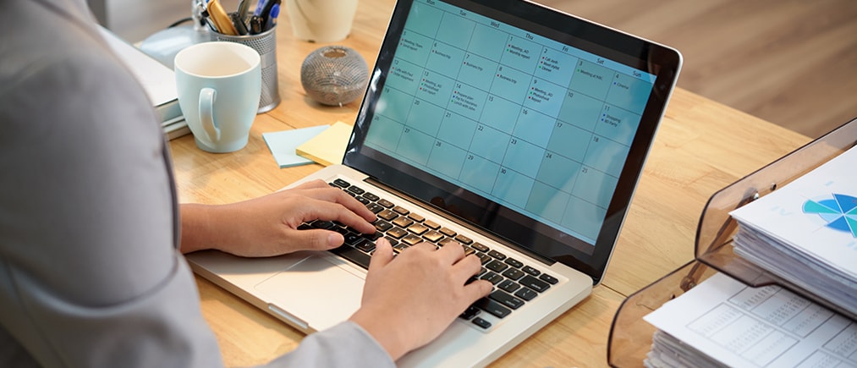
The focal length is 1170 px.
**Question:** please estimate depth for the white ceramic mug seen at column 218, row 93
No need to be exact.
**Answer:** 43 inches

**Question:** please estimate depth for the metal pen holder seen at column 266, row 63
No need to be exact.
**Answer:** 47 inches

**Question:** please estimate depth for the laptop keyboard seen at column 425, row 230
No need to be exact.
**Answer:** 40 inches

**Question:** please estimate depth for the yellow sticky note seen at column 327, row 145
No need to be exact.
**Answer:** 45 inches

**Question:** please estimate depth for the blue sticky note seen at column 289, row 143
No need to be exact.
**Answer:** 45 inches

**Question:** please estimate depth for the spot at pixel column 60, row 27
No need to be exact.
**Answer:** 28 inches

